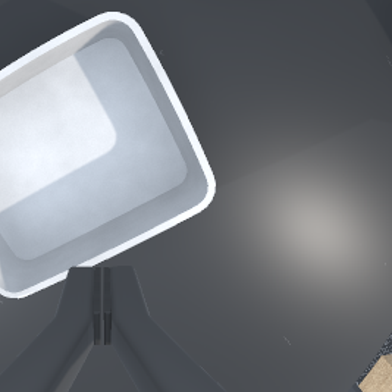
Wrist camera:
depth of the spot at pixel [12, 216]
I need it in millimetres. 174
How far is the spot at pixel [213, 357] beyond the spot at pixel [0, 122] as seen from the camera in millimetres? 110
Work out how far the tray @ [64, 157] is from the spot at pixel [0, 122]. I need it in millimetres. 46
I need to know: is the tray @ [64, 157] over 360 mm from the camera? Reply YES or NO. NO
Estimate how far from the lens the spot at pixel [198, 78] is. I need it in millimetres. 189
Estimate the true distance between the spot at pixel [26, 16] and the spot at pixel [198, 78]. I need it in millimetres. 115
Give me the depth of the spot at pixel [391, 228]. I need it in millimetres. 291
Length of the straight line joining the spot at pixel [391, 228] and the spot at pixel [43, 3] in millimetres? 364
